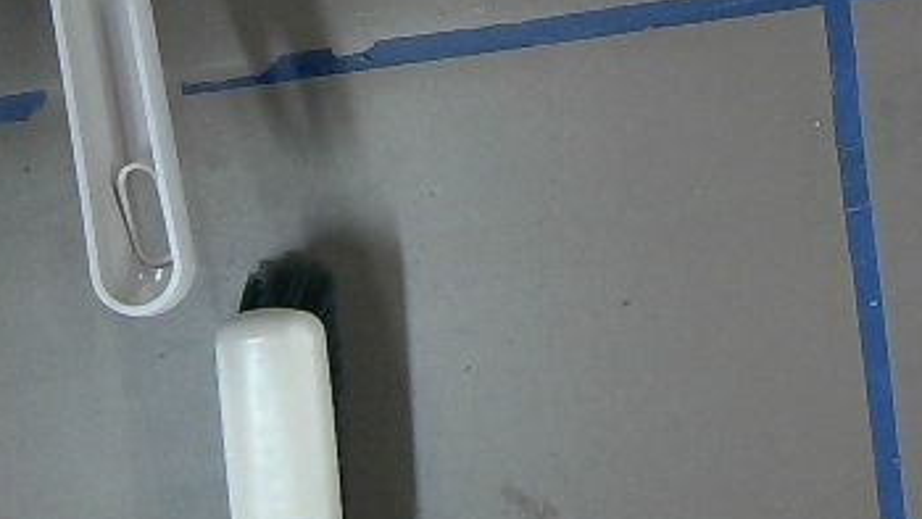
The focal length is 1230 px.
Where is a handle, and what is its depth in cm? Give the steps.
Pixel: (140, 248)
Opposite edges: (69, 123), (167, 107)
Size in pixels = sqrt((167 - 69)^2 + (123 - 107)^2) = 99 px
Actual size ≈ 3.1 cm
Distance from the camera = focal length * actual size / size in pixels = 1230 * 3.1 / 99 = 38.5 cm
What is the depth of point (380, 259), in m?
0.476
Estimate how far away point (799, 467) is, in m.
0.487
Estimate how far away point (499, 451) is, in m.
0.487
